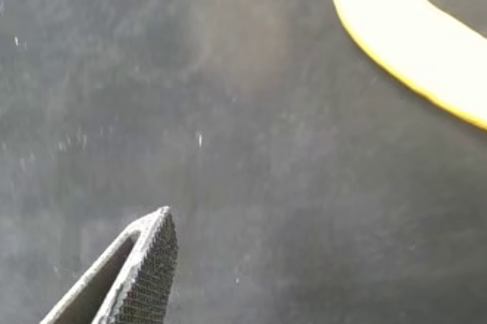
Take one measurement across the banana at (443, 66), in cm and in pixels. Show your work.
Physical span: about 4.0 cm
Endpoints: (424, 95), (470, 29)
Span in pixels = sqrt((470 - 424)^2 + (95 - 29)^2) = 80 px
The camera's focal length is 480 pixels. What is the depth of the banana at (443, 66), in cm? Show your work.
Distance = focal length * physical span / span in pixels = 480 * 4.0 / 80 = 24.0 cm
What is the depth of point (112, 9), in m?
0.306
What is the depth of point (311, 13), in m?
0.294
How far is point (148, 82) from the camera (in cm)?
28.0
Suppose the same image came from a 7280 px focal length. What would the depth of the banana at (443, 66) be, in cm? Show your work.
Distance = focal length * physical span / span in pixels = 7280 * 4.0 / 80 = 364.0 cm
